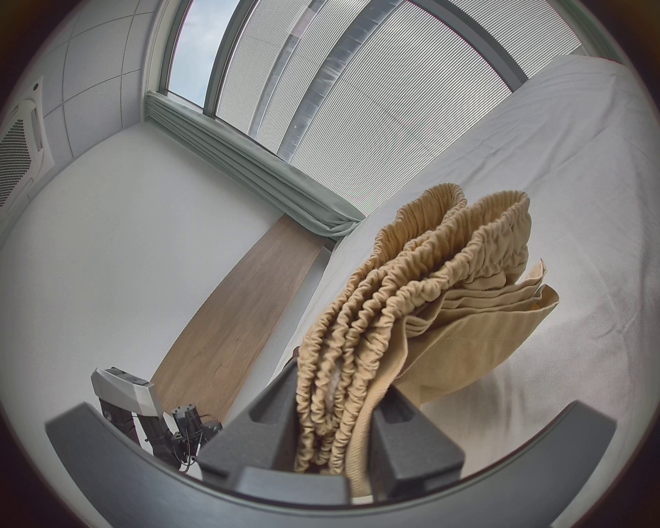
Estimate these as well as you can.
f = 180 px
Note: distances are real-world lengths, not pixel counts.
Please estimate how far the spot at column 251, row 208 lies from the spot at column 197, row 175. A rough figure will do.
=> 56 centimetres
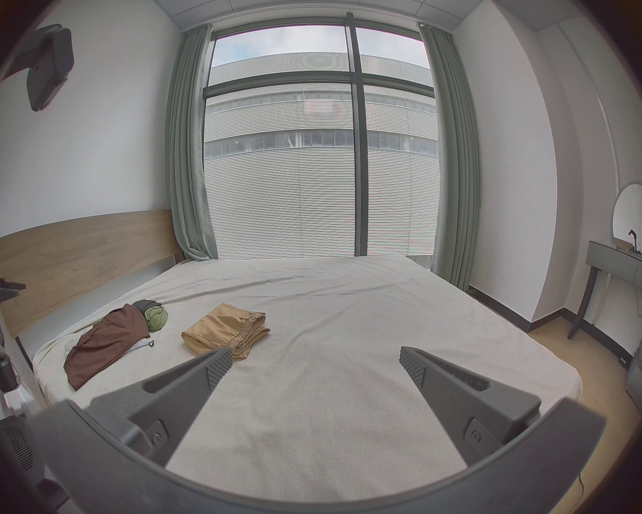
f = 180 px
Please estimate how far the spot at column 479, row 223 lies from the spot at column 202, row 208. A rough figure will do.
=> 250 centimetres
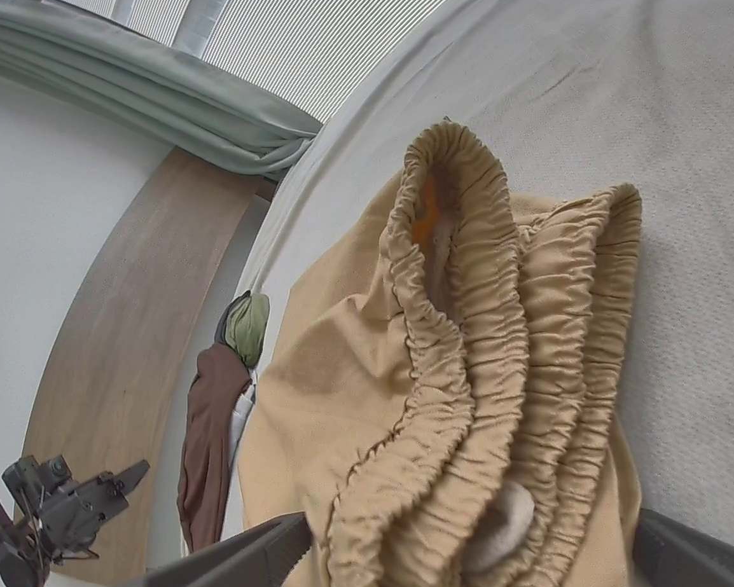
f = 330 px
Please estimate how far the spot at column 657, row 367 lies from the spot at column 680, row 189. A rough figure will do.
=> 6 centimetres
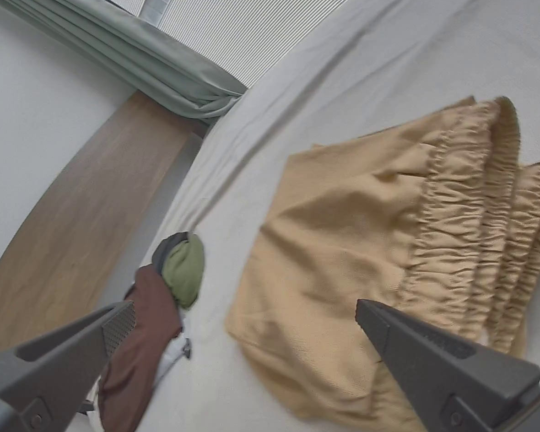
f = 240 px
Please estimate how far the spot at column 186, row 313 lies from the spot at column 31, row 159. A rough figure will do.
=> 95 centimetres
